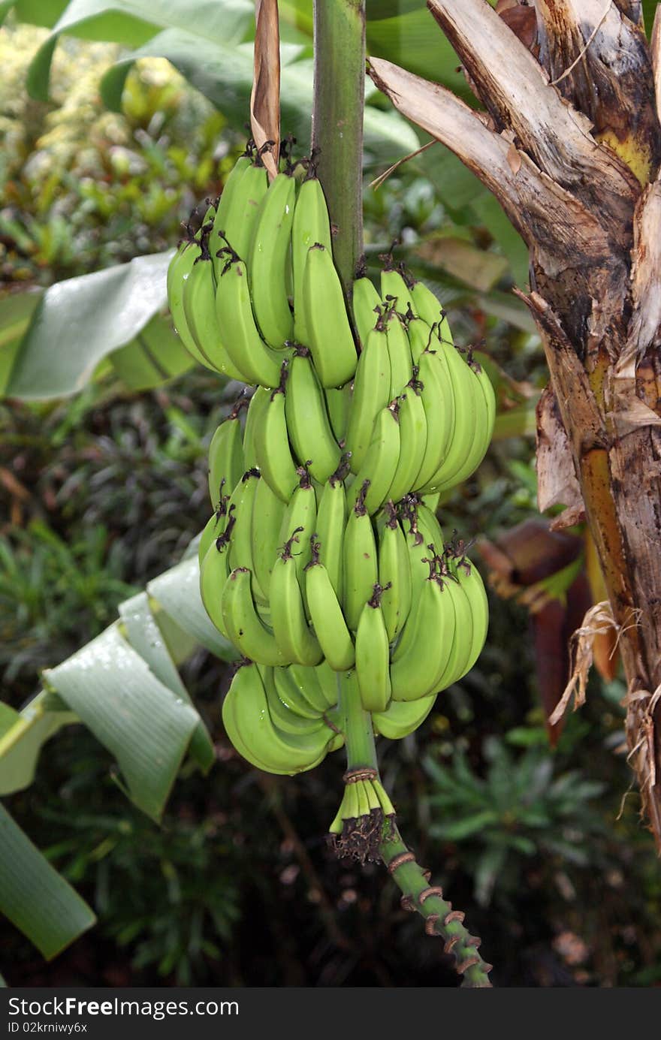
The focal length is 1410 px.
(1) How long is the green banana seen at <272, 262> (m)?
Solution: 0.18
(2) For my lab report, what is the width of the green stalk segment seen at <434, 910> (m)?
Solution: 0.03
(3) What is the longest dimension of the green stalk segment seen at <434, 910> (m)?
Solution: 0.18
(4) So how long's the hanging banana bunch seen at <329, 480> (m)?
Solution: 0.71
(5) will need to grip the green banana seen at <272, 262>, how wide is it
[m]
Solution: 0.04
